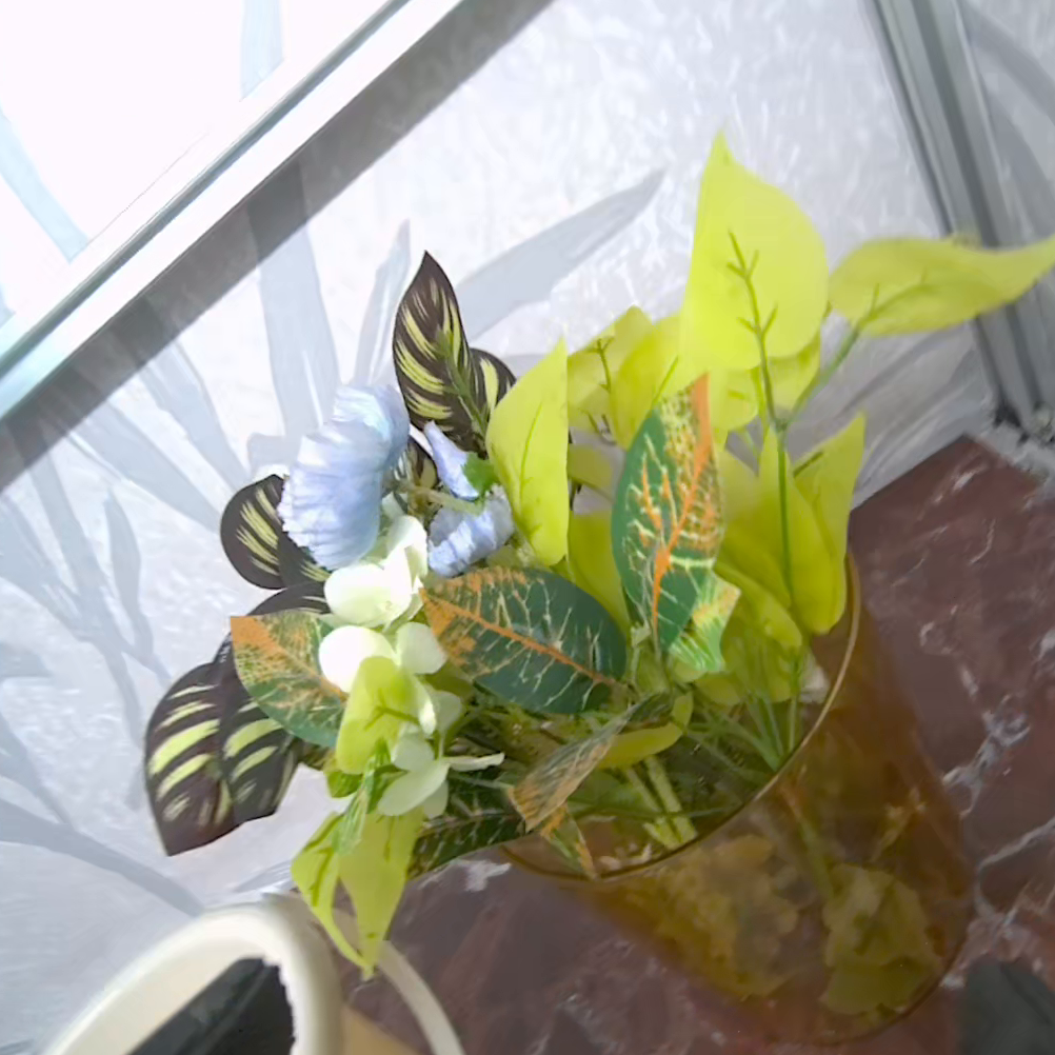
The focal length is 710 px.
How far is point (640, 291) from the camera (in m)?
0.466
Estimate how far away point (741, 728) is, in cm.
27.9
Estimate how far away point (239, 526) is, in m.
0.303
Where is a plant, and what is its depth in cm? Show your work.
Pixel: (561, 623)
Endpoints: (337, 398), (811, 654)
Span in the image = √((811 - 337)² + (654 - 398)²) = 539 px
Actual span ≈ 18.7 cm
Distance = focal length · actual span / span in the image = 710 · 18.7 / 539 = 24.6 cm
